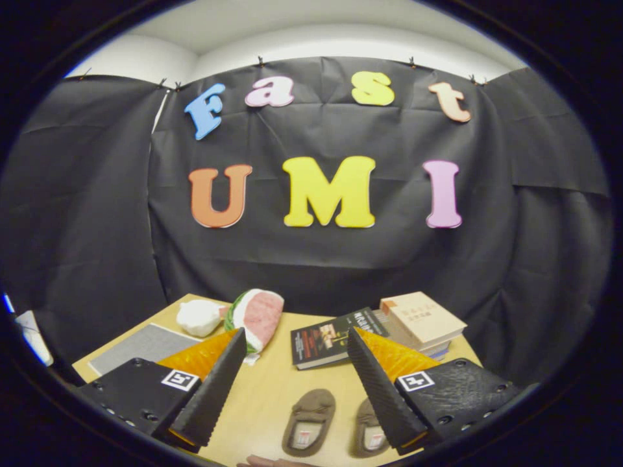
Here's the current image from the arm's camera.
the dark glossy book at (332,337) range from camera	0.492 m
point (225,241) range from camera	0.871 m
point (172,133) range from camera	0.840 m
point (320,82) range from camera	0.735 m
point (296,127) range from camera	0.774 m
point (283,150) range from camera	0.794 m
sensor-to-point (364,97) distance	0.719 m
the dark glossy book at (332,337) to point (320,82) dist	1.169 m
